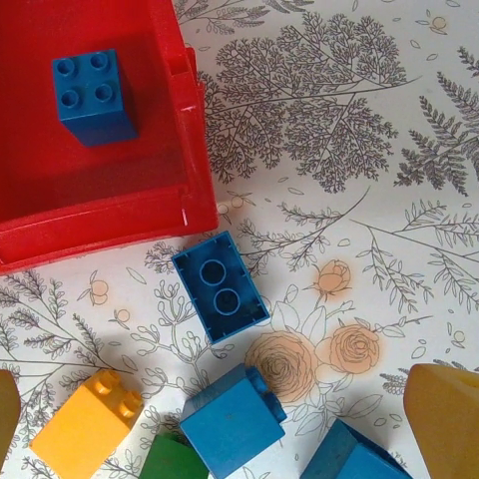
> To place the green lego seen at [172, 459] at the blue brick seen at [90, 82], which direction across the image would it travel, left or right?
left
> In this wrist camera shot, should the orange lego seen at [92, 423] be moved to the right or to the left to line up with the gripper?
right
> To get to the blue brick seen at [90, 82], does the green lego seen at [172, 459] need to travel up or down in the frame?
up
